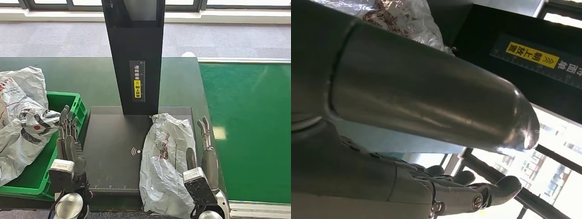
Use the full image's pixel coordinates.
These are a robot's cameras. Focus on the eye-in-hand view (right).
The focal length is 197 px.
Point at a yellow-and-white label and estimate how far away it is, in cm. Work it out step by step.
Location: (553, 63)
Edges: (508, 46), (557, 63)
Apparent size = sqrt((557 - 508)^2 + (63 - 46)^2) = 52 px
Actual size ≈ 8.9 cm
Depth = focal length * actual size / apparent size = 197 * 8.9 / 52 = 33.7 cm
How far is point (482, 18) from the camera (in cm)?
38.6
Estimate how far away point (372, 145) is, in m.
0.409
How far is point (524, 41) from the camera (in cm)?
34.6
